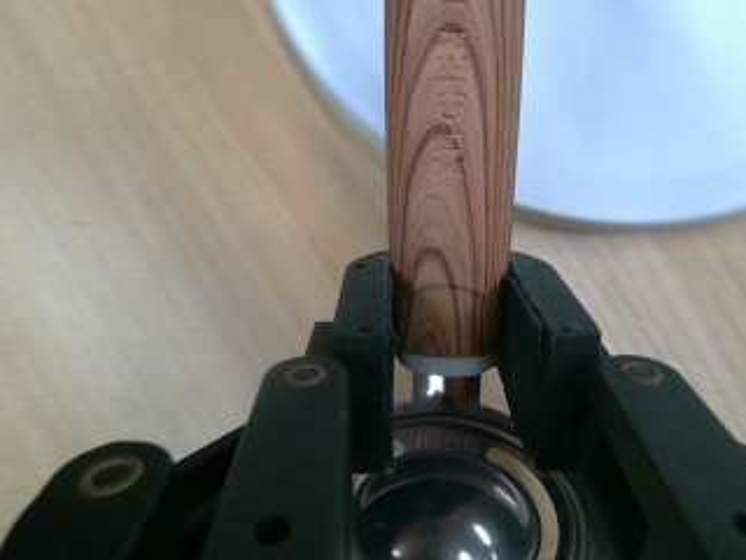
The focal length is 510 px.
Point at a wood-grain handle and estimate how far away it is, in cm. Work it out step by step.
Position in the image: (455, 176)
Edges: (388, 183), (514, 183)
Span in pixels = 514 − 388 = 126 px
Real span ≈ 2.2 cm
Depth = focal length × real span / span in pixels = 510 × 2.2 / 126 = 8.9 cm
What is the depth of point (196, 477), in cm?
6.4
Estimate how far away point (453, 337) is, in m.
0.092
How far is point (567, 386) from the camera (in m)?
0.076
